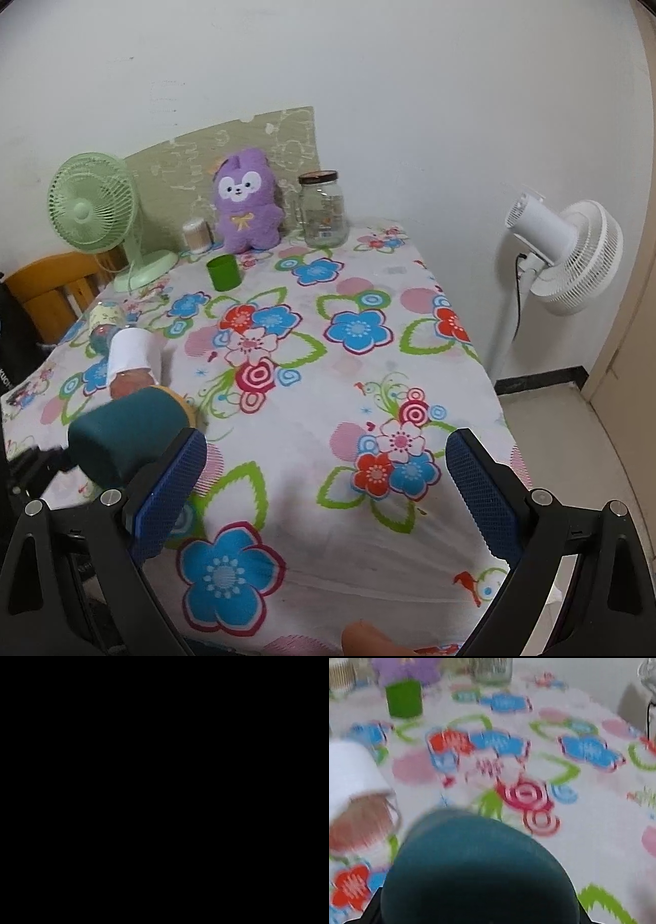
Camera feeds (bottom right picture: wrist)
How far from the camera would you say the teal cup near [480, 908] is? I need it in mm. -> 74 mm
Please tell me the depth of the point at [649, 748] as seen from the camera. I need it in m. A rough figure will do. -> 0.36 m
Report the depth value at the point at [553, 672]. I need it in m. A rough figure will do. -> 0.70 m
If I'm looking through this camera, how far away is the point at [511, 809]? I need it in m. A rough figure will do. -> 0.25 m
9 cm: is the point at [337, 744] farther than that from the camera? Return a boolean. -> true
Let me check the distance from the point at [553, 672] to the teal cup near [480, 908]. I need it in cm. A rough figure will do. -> 73 cm
